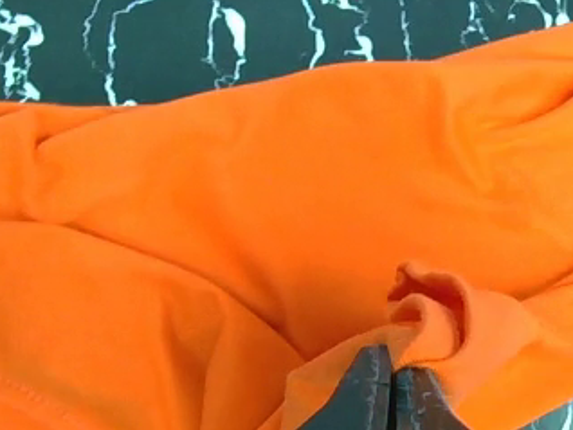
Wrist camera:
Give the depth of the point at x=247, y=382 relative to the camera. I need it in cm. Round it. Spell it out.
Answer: thirty-three centimetres
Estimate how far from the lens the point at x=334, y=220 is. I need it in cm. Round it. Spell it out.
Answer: thirty-six centimetres
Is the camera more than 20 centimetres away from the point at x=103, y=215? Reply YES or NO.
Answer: YES
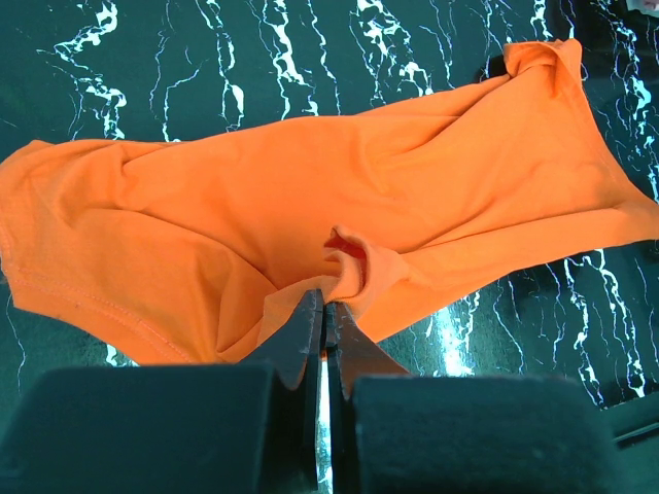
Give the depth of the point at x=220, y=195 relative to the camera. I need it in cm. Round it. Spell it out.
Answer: thirty-four centimetres
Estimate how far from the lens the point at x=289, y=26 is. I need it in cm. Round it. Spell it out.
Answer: thirty-eight centimetres
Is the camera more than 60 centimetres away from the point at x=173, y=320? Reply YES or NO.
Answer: NO
